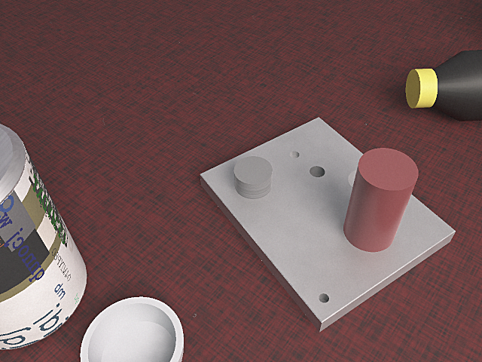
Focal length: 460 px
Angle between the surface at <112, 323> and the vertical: 9 degrees
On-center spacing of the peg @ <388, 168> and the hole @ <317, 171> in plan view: 0.058 m
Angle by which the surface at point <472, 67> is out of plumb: 55 degrees
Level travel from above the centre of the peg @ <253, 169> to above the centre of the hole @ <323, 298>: 0.094 m
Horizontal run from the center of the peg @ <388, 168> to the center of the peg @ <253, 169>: 0.083 m
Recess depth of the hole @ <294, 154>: 0.004 m
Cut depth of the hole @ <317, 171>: 0.007 m
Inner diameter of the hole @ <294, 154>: 0.007 m
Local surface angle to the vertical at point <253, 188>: 1 degree
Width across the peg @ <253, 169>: 0.026 m
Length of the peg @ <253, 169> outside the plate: 0.015 m
